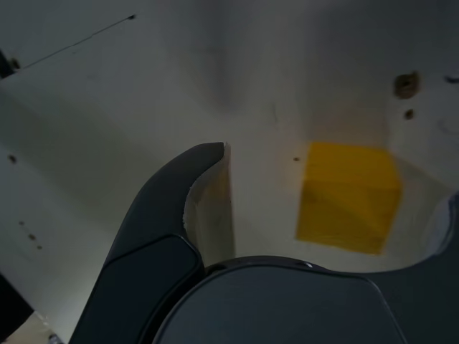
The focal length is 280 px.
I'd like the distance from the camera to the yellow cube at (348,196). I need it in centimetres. 11.3 cm or so.
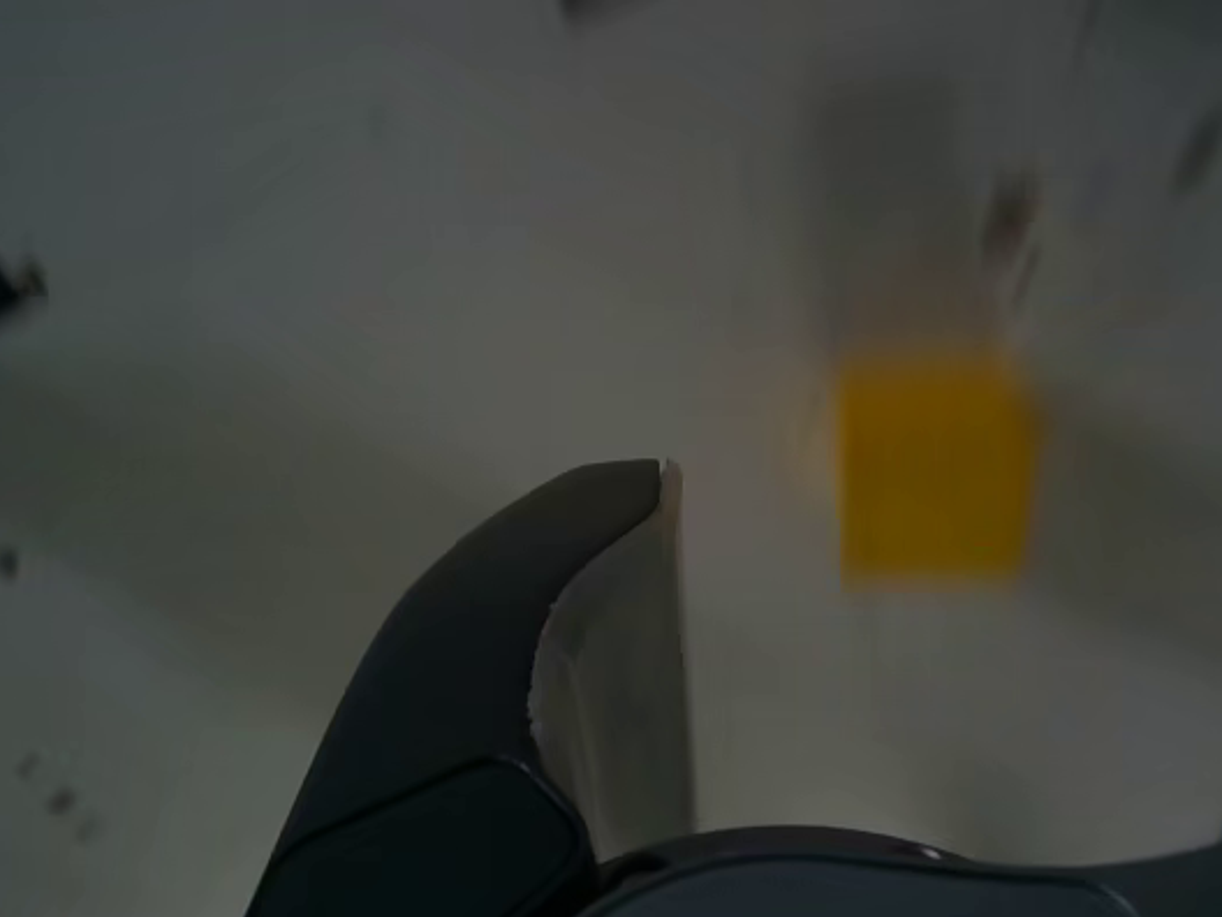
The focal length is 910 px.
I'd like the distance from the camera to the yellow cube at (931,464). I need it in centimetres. 19.6 cm or so.
